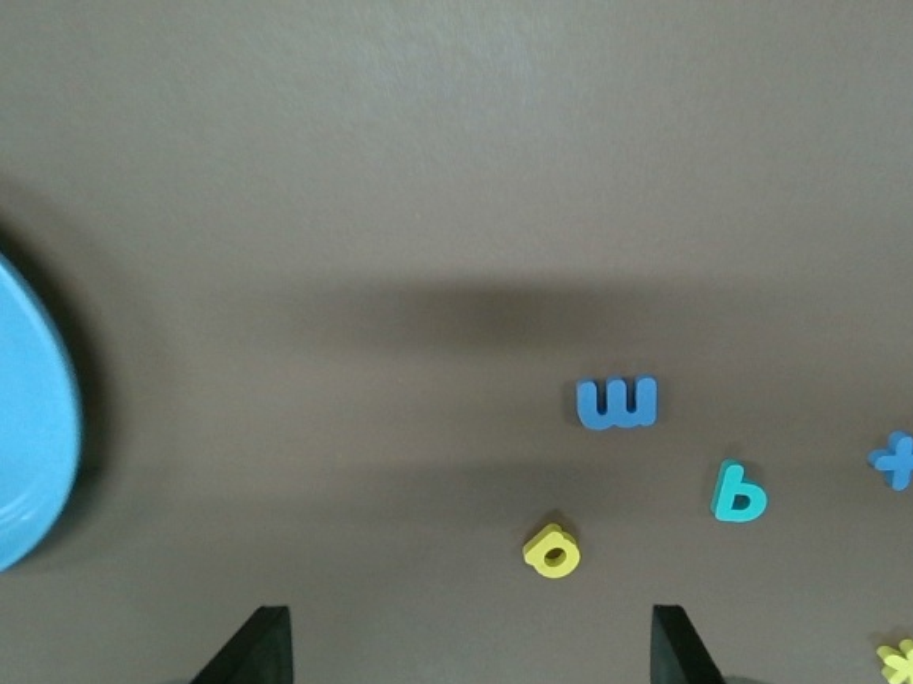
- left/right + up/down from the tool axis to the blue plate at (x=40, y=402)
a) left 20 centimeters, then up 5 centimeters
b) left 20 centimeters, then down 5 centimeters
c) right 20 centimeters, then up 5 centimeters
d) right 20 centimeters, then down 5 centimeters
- a) left 20 centimeters, then up 5 centimeters
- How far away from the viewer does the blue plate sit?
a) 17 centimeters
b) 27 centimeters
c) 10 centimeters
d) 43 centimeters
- b) 27 centimeters
